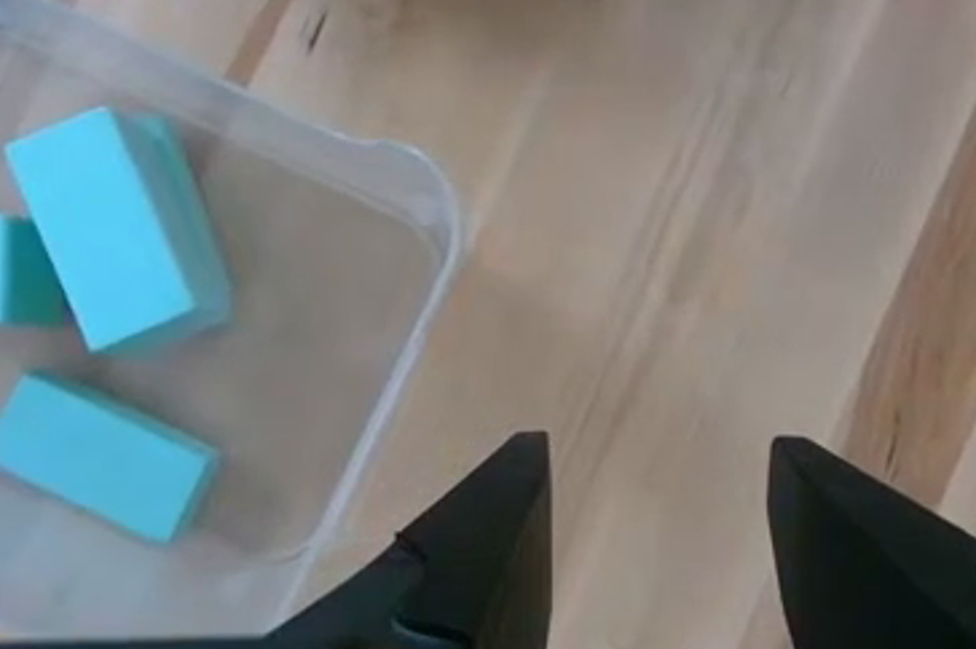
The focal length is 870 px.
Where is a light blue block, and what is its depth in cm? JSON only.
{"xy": [92, 451], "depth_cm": 25.5}
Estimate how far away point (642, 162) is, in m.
0.28
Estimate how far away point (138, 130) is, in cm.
24.2
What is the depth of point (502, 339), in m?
0.28
